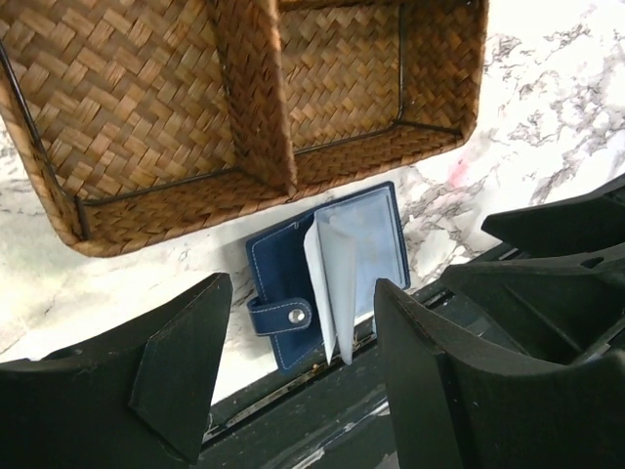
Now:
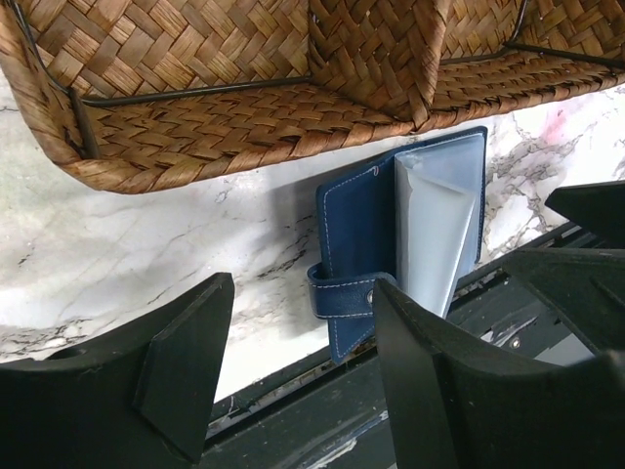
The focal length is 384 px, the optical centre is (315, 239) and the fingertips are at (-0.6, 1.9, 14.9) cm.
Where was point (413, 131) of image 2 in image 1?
[289, 200]
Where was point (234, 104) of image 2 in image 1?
[182, 193]
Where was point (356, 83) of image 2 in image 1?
[262, 171]
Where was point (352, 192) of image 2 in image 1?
[276, 243]
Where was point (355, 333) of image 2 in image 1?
[299, 351]
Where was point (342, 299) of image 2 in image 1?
[272, 320]
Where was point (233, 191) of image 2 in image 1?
[191, 250]
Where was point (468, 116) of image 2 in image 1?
[330, 186]
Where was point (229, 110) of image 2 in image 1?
[177, 199]
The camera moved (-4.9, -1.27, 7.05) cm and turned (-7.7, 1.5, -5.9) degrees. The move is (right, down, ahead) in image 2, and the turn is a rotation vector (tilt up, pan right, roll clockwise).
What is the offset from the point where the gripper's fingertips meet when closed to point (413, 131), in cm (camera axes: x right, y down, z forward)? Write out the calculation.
In image 1: (289, 200)
Lens distortion: small
With the camera's turn undone = (289, 200) rotated by (7.7, -1.5, 5.9) degrees = (285, 144)
Parallax in x = 285 - 413 = -128 px
Pixels from centre = 285 - 315 = -30 px
Depth = (focal length * move right - pixels from centre * move ahead) / parallax = (384 * (-4.9) - (-30) * 7.05) / (-128) = (-1881.6 - (-211.5)) / (-128) = -1670.1 / (-128) = 13.0 cm
Right of the camera = (x - centre x) * depth / focal length = (413 - 315) * 13.0 / 384 = 3.3 cm
Down from the camera = (y - centre y) * depth / focal length = (131 - 239) * 13.0 / 384 = -3.7 cm
From the fingertips = (right, down, depth) - fingertips = (3.3, -3.7, 13.0) - (-0.6, 1.9, 14.9) = (3.9, -5.6, -1.9) cm
Between the fingers? no
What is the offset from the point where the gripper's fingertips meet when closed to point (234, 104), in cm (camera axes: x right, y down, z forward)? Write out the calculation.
In image 1: (182, 193)
Lens distortion: small
With the camera's turn undone = (182, 193) rotated by (7.7, -1.5, 5.9) degrees = (175, 124)
Parallax in x = 175 - 234 = -59 px
Pixels from centre = 175 - 315 = -140 px
Depth = (focal length * move right - pixels from centre * move ahead) / parallax = (384 * (-4.9) - (-140) * 7.05) / (-59) = (-1881.6 - (-987)) / (-59) = -894.6 / (-59) = 15.2 cm
Right of the camera = (x - centre x) * depth / focal length = (234 - 315) * 15.2 / 384 = -3.2 cm
Down from the camera = (y - centre y) * depth / focal length = (104 - 239) * 15.2 / 384 = -5.3 cm
From the fingertips = (right, down, depth) - fingertips = (-3.2, -5.3, 15.2) - (-0.6, 1.9, 14.9) = (-2.6, -7.2, 0.3) cm
Between the fingers? no
